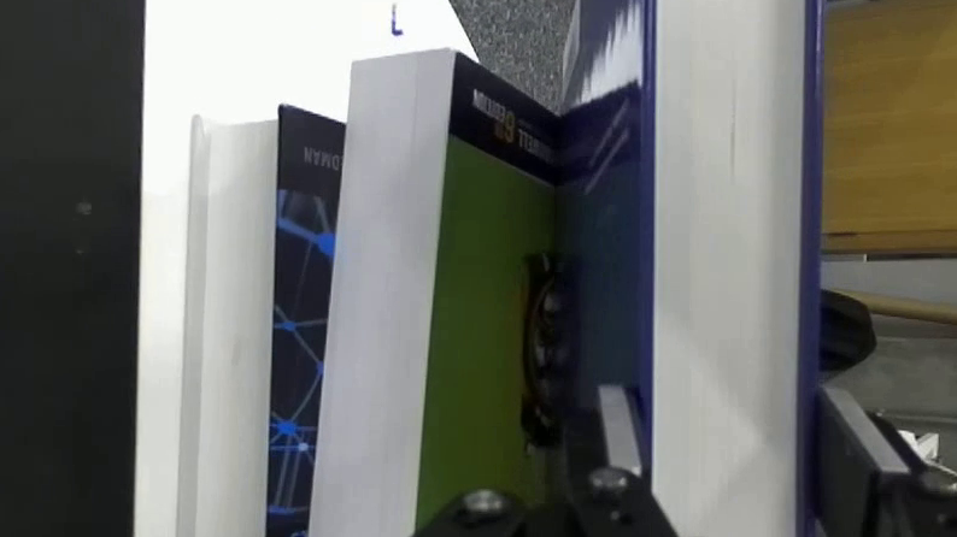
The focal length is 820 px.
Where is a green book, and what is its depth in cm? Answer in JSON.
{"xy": [432, 431], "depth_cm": 27.0}
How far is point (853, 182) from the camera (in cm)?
350.1
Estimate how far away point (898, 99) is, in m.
3.453
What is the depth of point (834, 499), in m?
0.159
